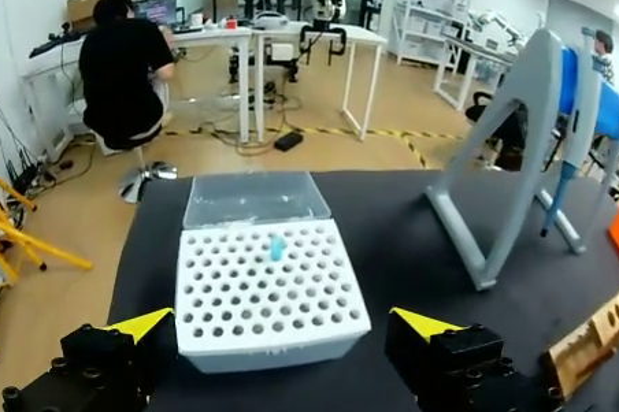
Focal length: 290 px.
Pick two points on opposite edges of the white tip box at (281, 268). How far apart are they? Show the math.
Real size ≈ 13.1 cm
Edge pixels: (176, 278), (349, 262)
Size in the image = sqrt((349 - 176)^2 + (278 - 262)^2) = 174 px
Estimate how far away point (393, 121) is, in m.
2.242
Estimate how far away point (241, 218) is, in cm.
31.9
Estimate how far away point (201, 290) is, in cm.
19.3
